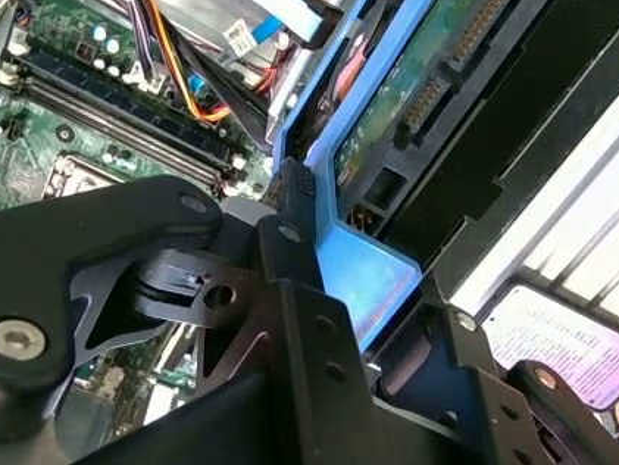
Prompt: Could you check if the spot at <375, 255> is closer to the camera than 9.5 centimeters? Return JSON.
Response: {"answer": false}

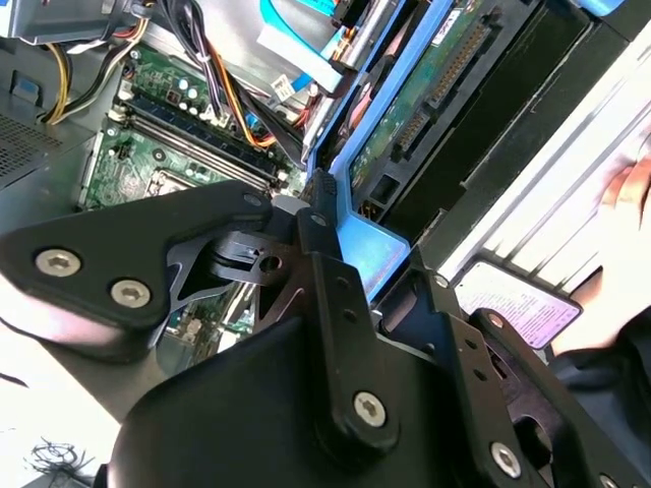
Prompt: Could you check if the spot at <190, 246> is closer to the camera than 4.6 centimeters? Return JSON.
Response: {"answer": false}

